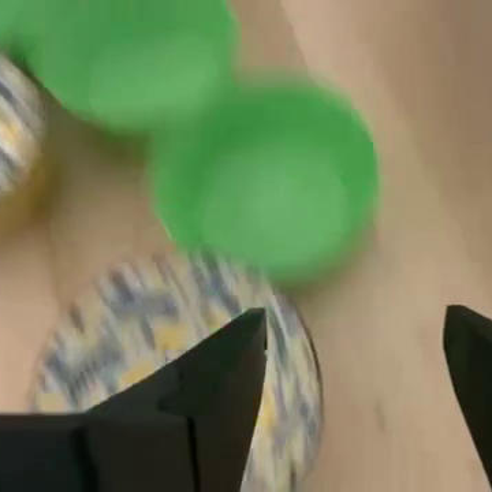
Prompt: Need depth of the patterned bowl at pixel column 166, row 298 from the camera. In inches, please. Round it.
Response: 8

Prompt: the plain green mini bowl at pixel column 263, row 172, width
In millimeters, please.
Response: 114

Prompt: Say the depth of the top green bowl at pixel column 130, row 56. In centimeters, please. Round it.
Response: 30

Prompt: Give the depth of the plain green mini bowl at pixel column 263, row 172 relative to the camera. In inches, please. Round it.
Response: 10

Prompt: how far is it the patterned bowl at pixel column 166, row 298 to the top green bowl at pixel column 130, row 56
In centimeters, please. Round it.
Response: 19

